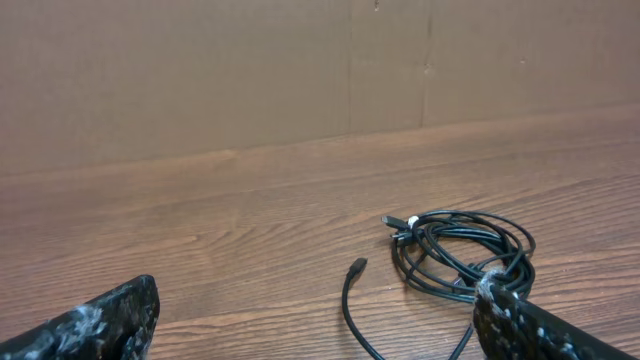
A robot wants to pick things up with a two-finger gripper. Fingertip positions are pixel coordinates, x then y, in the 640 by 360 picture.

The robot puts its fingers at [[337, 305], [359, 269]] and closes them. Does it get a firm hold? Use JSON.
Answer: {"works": false, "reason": "finger_hits_object"}

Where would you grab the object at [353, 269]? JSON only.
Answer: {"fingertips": [[337, 273], [368, 283]]}

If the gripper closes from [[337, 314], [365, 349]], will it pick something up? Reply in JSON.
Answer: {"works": false, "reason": "finger_hits_object"}

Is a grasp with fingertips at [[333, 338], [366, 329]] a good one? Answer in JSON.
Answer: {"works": true}

